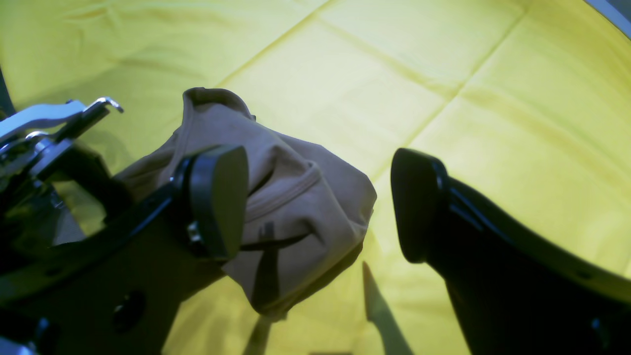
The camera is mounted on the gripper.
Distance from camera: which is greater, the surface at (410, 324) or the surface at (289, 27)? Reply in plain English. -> Of the surface at (410, 324) and the surface at (289, 27), the one sitting further away is the surface at (289, 27).
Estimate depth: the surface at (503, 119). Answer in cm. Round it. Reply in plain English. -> The surface at (503, 119) lies at roughly 33 centimeters from the camera.
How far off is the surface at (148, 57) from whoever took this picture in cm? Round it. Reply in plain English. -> The surface at (148, 57) lies at roughly 37 centimeters from the camera.
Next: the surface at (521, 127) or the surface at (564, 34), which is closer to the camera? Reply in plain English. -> Of the surface at (521, 127) and the surface at (564, 34), the one in front from the camera's view is the surface at (521, 127).
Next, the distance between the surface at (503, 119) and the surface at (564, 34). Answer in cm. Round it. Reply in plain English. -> Between the surface at (503, 119) and the surface at (564, 34), the distance is 22 centimeters.
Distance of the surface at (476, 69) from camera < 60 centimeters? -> Yes.
